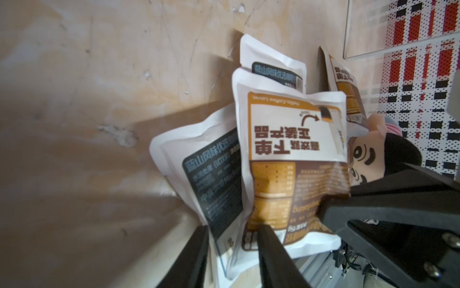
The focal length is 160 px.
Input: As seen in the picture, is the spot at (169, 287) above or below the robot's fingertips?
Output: Below.
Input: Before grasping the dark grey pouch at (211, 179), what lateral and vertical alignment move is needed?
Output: Left 13 millimeters; up 24 millimeters.
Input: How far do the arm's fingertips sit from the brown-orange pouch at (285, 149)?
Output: ~56 millimeters.
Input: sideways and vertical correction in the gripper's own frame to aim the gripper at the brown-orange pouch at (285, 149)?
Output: Right 32 millimeters; up 41 millimeters.
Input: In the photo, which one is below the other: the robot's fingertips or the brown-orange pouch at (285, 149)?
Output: The robot's fingertips.
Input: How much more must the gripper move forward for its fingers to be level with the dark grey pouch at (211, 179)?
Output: ~17 millimeters.
